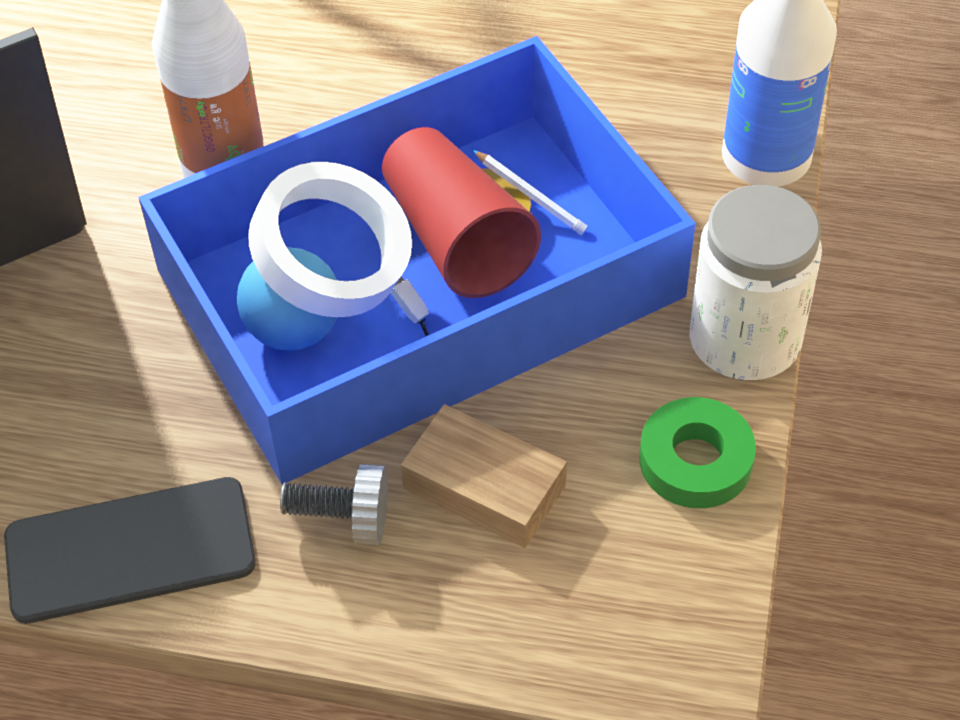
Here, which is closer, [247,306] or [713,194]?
[247,306]

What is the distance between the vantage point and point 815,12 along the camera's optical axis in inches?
43.53

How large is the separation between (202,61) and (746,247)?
36.3 cm

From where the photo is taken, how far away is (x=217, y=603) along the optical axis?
1022mm

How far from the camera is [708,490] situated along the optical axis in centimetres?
104.0

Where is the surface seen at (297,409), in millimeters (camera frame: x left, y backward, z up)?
(108, -1021, -29)

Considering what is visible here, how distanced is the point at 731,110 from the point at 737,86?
26 millimetres

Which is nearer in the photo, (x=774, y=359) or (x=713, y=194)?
(x=774, y=359)

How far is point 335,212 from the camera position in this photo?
47.28 inches

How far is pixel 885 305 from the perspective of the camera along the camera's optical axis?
2.098 metres

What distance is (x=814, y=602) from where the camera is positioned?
1858 mm

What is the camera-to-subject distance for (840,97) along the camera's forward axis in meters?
2.311

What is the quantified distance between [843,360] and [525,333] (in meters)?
1.045

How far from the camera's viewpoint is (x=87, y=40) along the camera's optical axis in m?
1.314

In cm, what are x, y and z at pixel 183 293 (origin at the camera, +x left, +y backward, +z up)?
(19.2, -111.1, 4.3)

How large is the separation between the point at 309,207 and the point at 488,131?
0.470 ft

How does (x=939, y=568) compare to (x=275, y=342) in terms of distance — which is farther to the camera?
(x=939, y=568)

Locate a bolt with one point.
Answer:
(345, 502)
